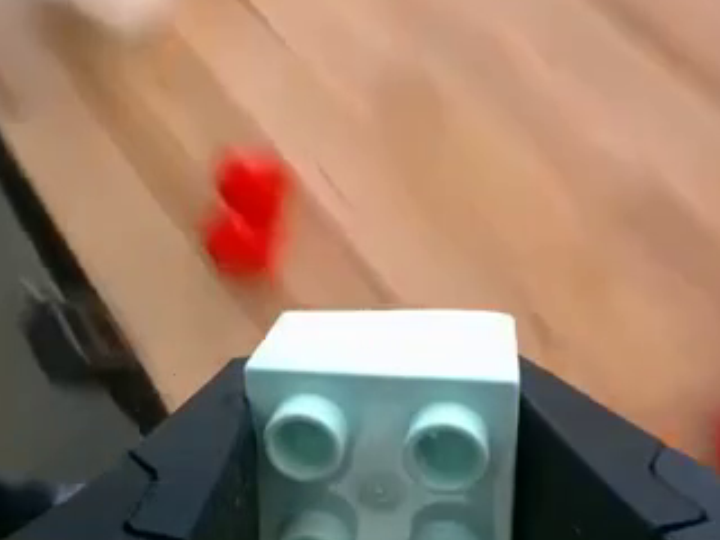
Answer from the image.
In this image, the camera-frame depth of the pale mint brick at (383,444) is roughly 8.8cm.
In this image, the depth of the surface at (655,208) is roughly 35.9cm.
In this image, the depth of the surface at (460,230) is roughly 38.4cm.
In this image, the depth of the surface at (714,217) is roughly 35.1cm.
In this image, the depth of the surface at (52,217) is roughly 46.3cm.
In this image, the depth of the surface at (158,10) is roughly 47.2cm.
